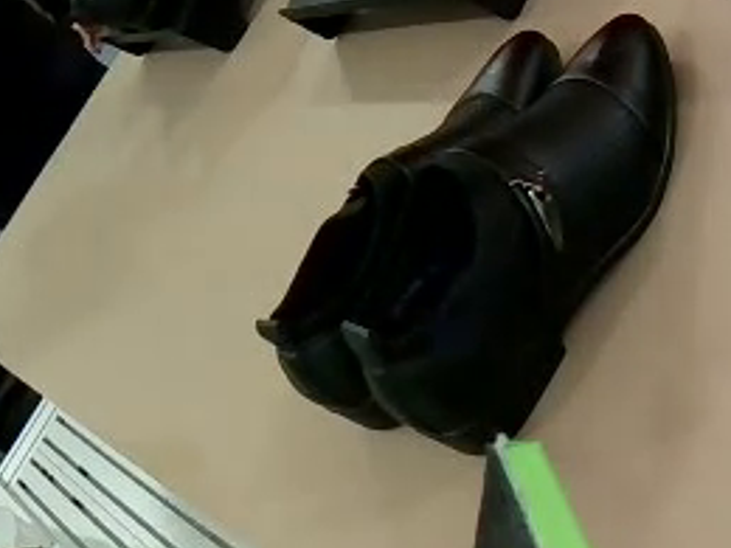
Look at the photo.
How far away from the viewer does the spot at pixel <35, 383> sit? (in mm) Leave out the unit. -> 923
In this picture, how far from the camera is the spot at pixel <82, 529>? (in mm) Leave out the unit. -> 990
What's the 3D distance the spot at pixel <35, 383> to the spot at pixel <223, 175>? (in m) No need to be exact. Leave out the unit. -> 0.27
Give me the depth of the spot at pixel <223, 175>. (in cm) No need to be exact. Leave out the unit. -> 89
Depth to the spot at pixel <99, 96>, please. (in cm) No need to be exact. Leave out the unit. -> 123
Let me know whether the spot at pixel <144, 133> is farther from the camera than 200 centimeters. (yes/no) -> no
